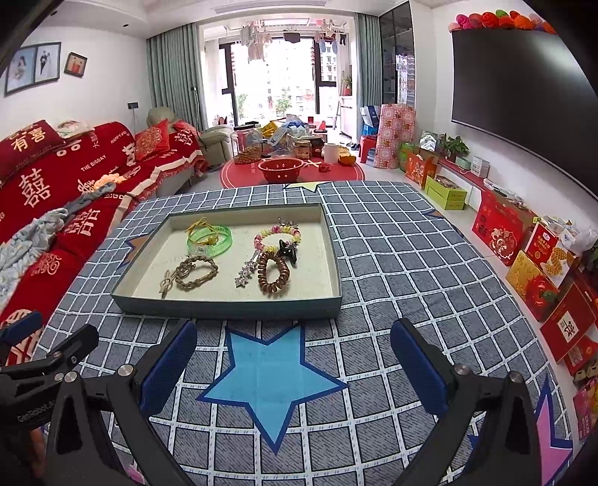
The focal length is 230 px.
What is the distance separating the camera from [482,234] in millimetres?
1213

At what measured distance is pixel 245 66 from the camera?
3280 millimetres

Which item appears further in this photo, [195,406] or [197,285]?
[197,285]

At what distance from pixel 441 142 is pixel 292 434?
8.753ft

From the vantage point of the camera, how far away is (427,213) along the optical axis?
0.41m

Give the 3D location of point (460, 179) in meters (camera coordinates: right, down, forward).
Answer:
(1.458, -0.661, 1.532)

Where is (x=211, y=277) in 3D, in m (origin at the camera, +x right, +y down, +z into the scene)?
(-0.109, 0.029, 0.293)

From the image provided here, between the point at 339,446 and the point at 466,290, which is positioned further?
the point at 466,290

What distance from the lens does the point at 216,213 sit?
38.8 centimetres

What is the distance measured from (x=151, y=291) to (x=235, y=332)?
0.487ft

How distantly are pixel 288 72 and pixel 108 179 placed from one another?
13.272ft

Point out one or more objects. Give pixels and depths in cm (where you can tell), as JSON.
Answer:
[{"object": "wall TV", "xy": [523, 94]}, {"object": "low red table", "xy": [243, 175], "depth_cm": 99.7}, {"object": "green bangle", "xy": [210, 239]}, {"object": "pastel bead bracelet", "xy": [277, 236]}, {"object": "shallow grey-green tray", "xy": [224, 308], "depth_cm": 22.7}, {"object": "blue star", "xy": [269, 374], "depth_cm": 19.2}]

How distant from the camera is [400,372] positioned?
18.1 cm

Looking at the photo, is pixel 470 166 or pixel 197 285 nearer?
pixel 197 285

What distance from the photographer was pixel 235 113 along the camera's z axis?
392.0 cm

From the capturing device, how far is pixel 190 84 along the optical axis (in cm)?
235.7

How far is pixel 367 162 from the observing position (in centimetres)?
254.3

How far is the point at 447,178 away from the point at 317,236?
2040 millimetres
